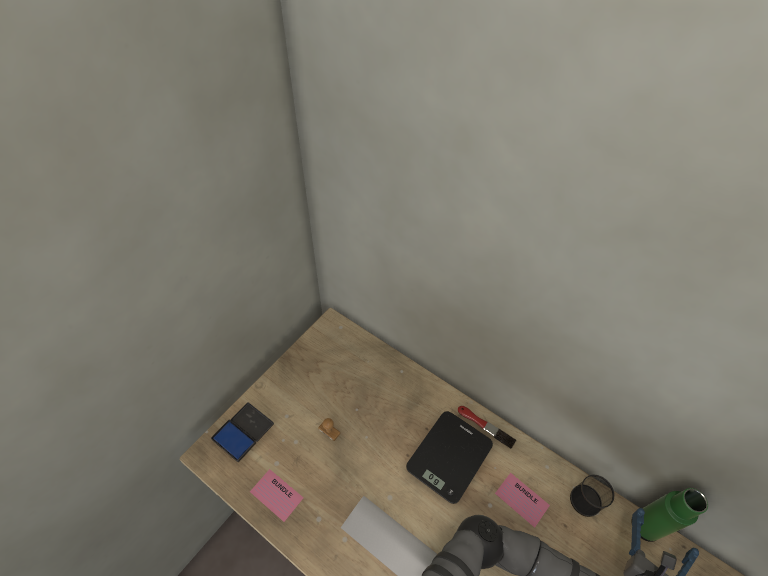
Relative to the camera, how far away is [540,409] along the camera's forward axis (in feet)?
4.404

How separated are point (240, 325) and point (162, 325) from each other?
28.7cm

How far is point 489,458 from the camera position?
141.6 centimetres

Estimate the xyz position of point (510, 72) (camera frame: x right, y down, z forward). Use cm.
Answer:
(19.7, -33.6, 77.4)

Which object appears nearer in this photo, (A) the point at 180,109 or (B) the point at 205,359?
(A) the point at 180,109

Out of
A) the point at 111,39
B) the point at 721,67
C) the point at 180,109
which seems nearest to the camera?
the point at 721,67

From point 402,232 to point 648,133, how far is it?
0.607 meters

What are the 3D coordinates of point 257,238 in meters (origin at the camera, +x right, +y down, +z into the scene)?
(-0.327, -0.128, 1.280)

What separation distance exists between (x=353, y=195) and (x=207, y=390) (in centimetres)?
71.6

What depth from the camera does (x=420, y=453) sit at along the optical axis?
4.599 feet

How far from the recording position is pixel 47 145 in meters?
0.746

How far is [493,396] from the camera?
57.11 inches

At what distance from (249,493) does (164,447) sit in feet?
0.933

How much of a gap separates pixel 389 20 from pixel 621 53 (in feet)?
1.268

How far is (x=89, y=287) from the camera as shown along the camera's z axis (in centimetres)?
93.2

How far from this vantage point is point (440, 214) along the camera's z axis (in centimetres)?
108.4

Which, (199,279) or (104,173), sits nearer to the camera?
(104,173)

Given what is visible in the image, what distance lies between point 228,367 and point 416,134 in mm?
902

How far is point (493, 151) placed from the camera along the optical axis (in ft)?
2.921

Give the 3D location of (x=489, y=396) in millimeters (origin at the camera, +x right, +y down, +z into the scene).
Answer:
(312, 320, 1465)

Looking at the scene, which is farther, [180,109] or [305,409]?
[305,409]

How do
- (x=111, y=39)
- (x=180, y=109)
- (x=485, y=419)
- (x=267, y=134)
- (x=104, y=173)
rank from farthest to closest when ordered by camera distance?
(x=485, y=419), (x=267, y=134), (x=180, y=109), (x=104, y=173), (x=111, y=39)

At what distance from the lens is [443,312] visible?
1325 millimetres
